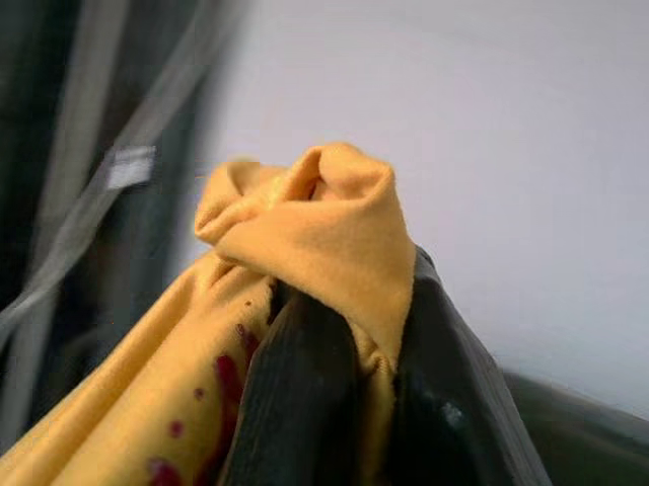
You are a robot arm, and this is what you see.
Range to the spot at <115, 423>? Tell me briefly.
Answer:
I'd say 0.068 m.
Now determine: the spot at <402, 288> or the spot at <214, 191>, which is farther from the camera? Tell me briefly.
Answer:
The spot at <214, 191>, by depth.
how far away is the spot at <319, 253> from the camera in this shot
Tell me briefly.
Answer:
Close to 0.065 m.
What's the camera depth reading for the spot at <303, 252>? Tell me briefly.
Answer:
0.066 m or so.
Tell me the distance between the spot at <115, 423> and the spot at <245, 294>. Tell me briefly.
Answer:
Roughly 0.031 m in a straight line.
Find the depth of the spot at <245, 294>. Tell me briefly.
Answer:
I'd say 0.082 m.
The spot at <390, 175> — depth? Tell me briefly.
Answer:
It's roughly 0.071 m from the lens.
